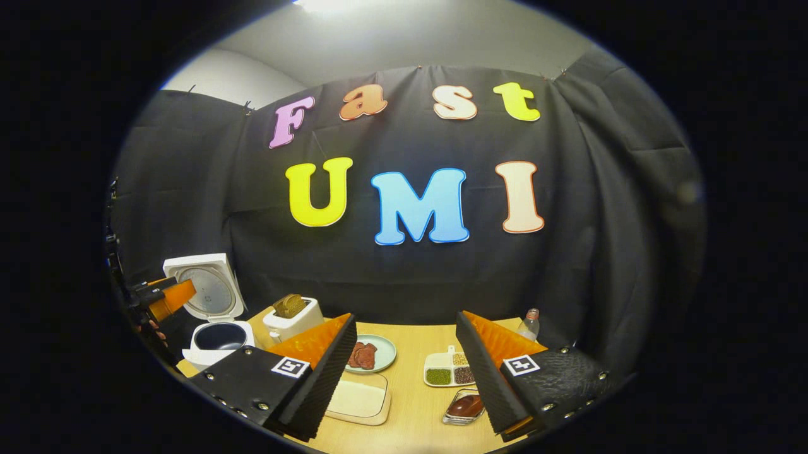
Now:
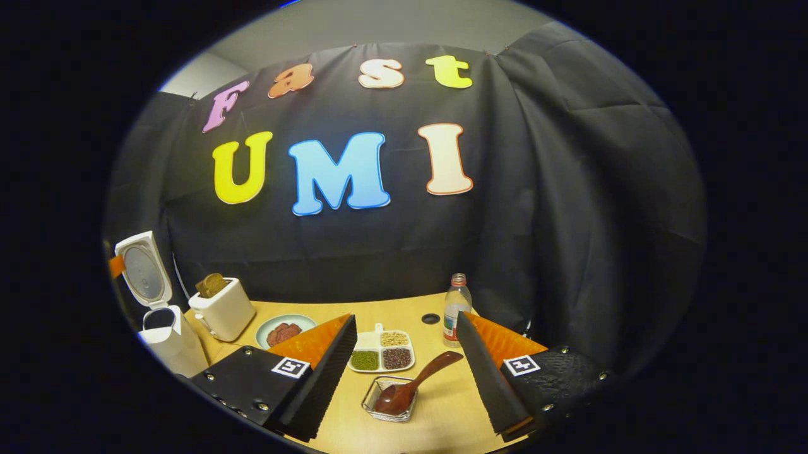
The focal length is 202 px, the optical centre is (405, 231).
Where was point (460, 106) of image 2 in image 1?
[531, 141]
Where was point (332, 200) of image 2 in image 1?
[415, 233]
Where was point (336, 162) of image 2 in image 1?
[419, 197]
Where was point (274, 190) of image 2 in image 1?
[355, 218]
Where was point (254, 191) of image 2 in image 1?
[335, 217]
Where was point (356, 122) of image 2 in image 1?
[436, 155]
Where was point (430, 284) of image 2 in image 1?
[498, 311]
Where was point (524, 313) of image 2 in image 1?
[571, 338]
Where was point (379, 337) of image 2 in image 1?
[451, 357]
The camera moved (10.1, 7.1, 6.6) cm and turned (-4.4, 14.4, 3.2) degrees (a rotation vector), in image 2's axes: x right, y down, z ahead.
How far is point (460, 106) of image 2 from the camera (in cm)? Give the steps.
Match in image 1: (531, 141)
Lens distortion: too large to triangulate
Depth by eye ≈ 64.2 cm
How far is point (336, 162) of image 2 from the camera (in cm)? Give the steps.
Match in image 1: (419, 197)
Lens distortion: too large to triangulate
Depth by eye ≈ 61.5 cm
